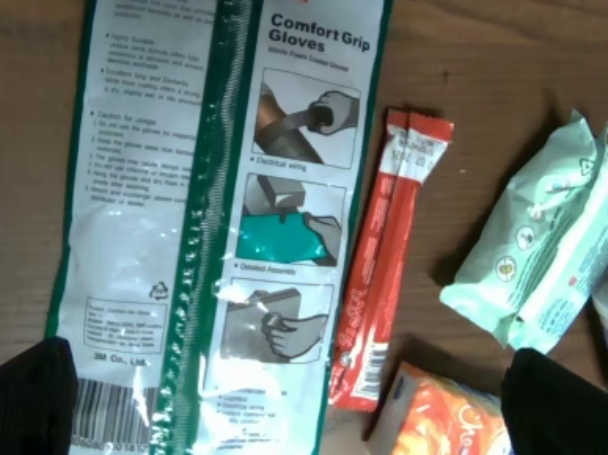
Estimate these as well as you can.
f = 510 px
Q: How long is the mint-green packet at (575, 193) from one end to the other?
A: approximately 12 centimetres
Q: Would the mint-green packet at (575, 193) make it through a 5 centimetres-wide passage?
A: no
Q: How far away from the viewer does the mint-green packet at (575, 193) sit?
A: approximately 26 centimetres
